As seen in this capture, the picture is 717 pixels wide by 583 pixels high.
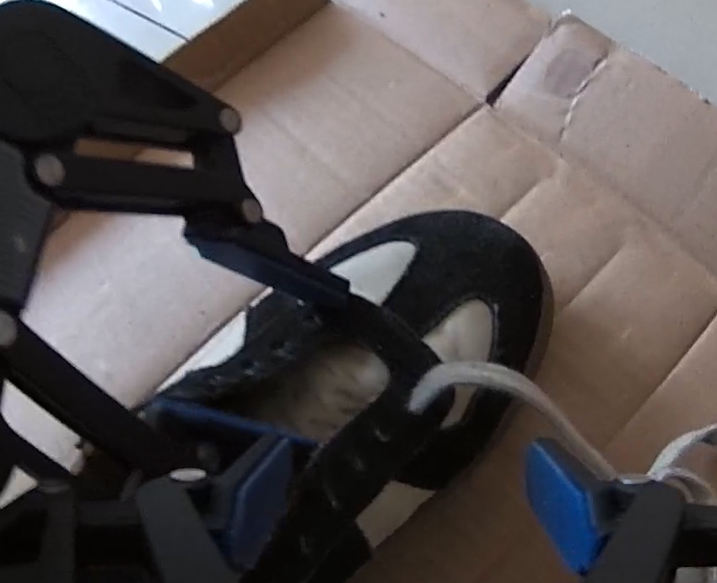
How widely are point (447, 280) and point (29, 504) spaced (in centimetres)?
15.9

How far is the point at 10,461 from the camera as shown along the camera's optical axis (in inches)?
4.63

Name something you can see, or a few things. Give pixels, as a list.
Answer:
- grey lace (479, 379)

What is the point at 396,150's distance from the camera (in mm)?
303

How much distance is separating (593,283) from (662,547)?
19.8 centimetres

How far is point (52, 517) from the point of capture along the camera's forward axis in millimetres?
81

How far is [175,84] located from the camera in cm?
16.4

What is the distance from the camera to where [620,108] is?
0.873ft

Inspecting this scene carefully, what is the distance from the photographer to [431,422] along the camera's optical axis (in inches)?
7.39

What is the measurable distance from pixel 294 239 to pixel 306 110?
3.02 inches

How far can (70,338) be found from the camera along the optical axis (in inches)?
11.63

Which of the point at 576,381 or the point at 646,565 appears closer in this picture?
the point at 646,565

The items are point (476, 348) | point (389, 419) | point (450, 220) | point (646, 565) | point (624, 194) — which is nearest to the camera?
point (646, 565)

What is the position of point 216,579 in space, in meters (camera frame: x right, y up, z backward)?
(-0.018, -0.034, -0.069)

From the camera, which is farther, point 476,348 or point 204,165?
point 476,348

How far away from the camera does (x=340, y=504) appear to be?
165 mm

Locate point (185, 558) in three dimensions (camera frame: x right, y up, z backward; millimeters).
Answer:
(-23, -34, -74)

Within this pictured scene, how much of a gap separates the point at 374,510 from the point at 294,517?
1.20 inches
